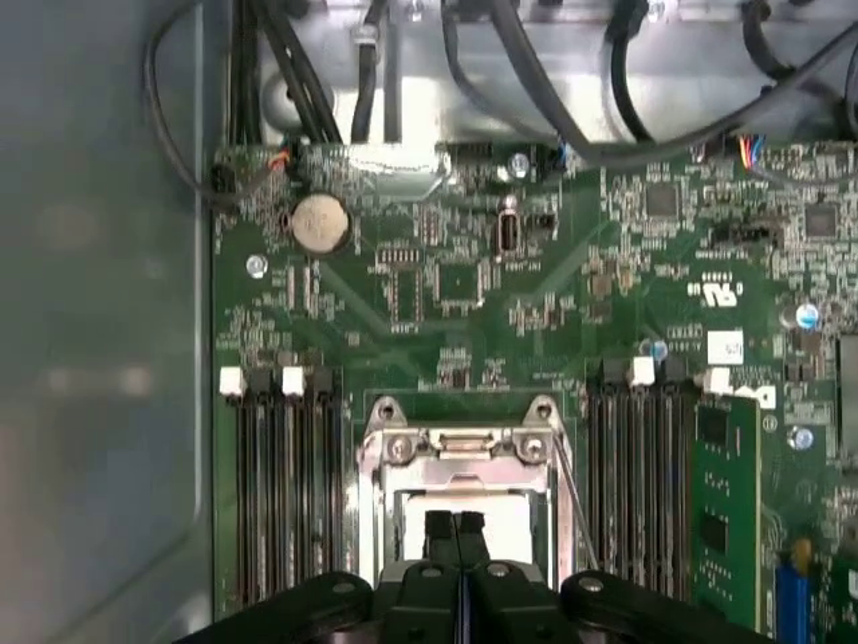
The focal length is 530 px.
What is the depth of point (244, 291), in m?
0.191
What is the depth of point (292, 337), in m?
0.190
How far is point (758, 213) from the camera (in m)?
0.191
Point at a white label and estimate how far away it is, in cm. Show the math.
Pixel: (725, 345)
Edges: (707, 348), (743, 348)
Apparent span = 743 - 707 = 36 px
Physical span ≈ 1.3 cm
Depth = focal length * physical span / apparent span = 530 * 1.3 / 36 = 19.1 cm
